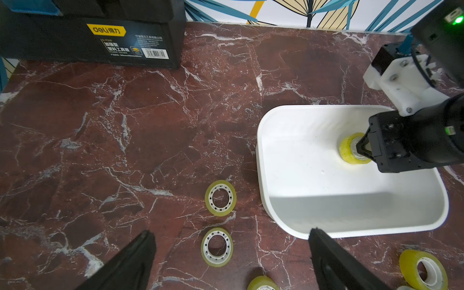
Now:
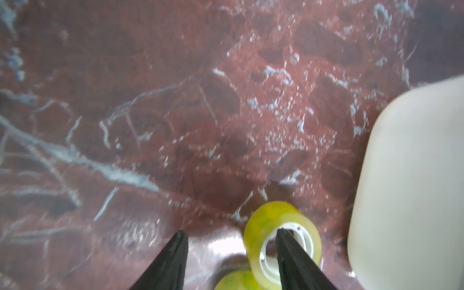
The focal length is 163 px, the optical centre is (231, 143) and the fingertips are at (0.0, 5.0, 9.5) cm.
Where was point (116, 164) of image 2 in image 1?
[156, 188]
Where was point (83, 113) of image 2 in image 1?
[145, 172]
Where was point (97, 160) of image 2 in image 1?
[149, 188]
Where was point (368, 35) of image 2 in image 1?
[245, 118]
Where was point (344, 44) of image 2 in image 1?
[236, 124]
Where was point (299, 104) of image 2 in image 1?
[224, 149]
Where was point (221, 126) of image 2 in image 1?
[194, 165]
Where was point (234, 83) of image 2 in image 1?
[197, 148]
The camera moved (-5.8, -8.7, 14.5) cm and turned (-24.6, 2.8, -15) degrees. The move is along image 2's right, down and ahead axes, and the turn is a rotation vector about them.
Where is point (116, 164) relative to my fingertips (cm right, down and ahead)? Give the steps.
In image 1: (156, 188)
Lens distortion: small, but non-square pixels can throw off triangulation
Estimated depth ≈ 9.4 cm
Right of the camera = (x - centre x) * depth / focal length = (116 - 231) * 9.4 / 163 = -6.6 cm
Down from the camera = (y - centre y) * depth / focal length = (164 - 143) * 9.4 / 163 = 1.2 cm
From the fingertips = (right, down, depth) - fingertips = (-6.6, 1.2, 9.4) - (0.0, 5.0, 9.5) = (-6.6, -3.8, -0.1) cm
Between the fingers? no
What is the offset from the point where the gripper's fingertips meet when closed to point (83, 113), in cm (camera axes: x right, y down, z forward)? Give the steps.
In image 1: (145, 172)
Lens distortion: small
With the camera's turn undone = (145, 172) rotated by (24.6, -2.8, 15) degrees = (135, 75)
Parallax in x = 135 - 83 = 52 px
Pixels from centre = 135 - 231 = -96 px
Depth = (focal length * move right - pixels from centre * move ahead) / parallax = (163 * (-5.8) - (-96) * 14.5) / 52 = (-945.4 - (-1392)) / 52 = 446.6 / 52 = 8.6 cm
Right of the camera = (x - centre x) * depth / focal length = (83 - 231) * 8.6 / 163 = -7.8 cm
Down from the camera = (y - centre y) * depth / focal length = (113 - 143) * 8.6 / 163 = -1.6 cm
From the fingertips = (right, down, depth) - fingertips = (-7.8, -1.6, 8.6) - (0.0, 5.0, 9.5) = (-7.8, -6.6, -0.9) cm
Between the fingers? no
